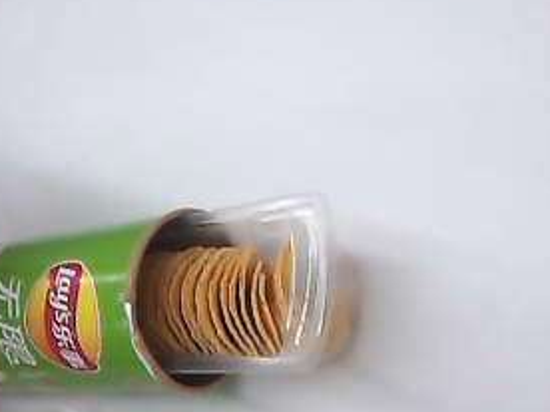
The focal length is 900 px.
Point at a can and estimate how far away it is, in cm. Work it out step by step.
Location: (38, 315)
Edge pixels: (13, 244), (33, 388)
Span in pixels = sqrt((33 - 13)^2 + (388 - 244)^2) = 145 px
True span: about 6.1 cm
Distance from the camera = focal length * true span / span in pixels = 900 * 6.1 / 145 = 37.9 cm
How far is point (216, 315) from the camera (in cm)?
29.7
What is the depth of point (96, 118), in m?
0.51
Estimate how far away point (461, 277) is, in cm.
32.4
